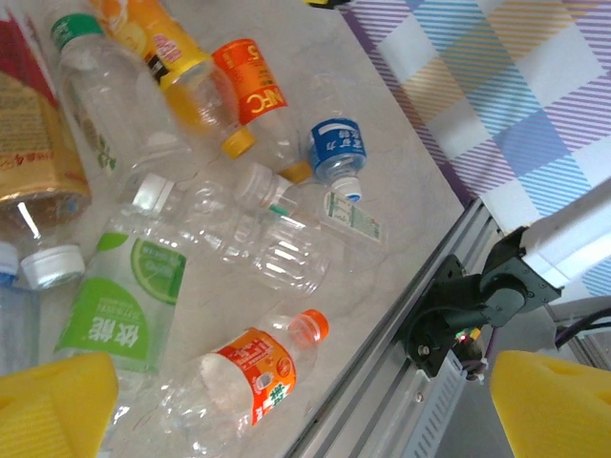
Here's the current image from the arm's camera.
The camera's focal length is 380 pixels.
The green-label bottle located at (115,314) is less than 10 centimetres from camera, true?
no
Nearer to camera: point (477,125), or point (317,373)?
point (317,373)
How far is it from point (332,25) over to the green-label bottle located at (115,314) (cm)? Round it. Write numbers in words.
fifty-nine centimetres
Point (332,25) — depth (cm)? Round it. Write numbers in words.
sixty-three centimetres
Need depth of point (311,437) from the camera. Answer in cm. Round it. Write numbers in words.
thirty-two centimetres
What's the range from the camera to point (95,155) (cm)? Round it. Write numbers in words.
thirty centimetres
